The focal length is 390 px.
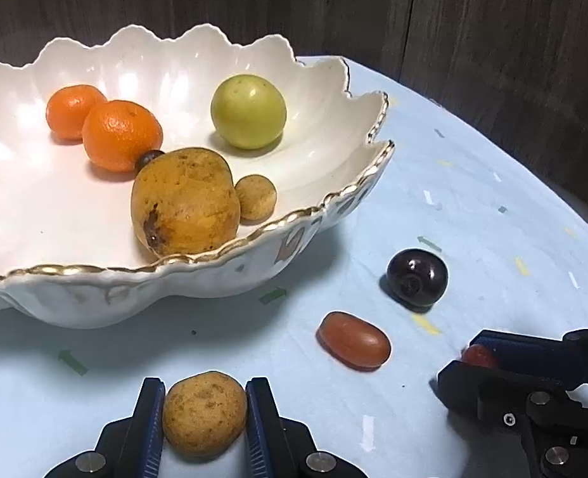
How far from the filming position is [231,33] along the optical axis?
55.5 centimetres

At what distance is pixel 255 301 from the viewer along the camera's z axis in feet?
0.55

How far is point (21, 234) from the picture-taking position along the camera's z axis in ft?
0.54

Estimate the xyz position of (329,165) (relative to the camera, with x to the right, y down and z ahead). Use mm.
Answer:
(19, -38, 199)

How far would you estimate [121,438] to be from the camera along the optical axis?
7.8 centimetres

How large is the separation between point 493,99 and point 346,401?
0.46 meters

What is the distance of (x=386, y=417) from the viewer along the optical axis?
0.440 ft

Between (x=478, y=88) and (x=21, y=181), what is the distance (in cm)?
50.1

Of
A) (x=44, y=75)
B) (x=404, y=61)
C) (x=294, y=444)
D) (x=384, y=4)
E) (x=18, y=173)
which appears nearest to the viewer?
(x=294, y=444)

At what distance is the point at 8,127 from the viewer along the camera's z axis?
0.703ft

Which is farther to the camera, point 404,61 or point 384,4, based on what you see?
point 404,61

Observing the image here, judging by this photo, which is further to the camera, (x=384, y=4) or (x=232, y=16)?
(x=232, y=16)

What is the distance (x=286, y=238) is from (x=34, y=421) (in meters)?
0.11

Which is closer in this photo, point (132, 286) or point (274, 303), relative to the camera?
point (132, 286)

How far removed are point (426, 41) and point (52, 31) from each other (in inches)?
18.72

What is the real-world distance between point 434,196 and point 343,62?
4.15 inches

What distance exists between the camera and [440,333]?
0.17m

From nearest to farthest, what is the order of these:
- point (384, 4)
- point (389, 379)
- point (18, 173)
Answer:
point (389, 379) < point (18, 173) < point (384, 4)

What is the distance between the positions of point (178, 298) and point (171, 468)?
74 mm

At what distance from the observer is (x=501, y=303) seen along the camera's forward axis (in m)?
0.19

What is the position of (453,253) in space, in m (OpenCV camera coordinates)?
(0.094, 0.006, 0.214)

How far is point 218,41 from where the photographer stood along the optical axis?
0.28 metres

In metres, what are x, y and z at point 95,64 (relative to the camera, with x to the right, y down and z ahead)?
(-0.148, -0.147, 0.261)
